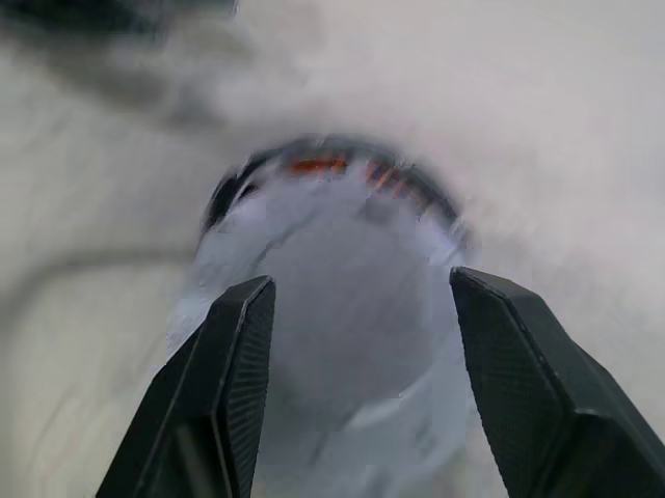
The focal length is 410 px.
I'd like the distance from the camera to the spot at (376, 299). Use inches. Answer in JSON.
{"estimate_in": 4.8}
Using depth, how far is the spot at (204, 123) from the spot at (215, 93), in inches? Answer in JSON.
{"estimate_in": 0.8}
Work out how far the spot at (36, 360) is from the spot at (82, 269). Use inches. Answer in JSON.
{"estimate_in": 1.2}
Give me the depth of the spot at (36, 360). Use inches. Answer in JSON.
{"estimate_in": 4.8}
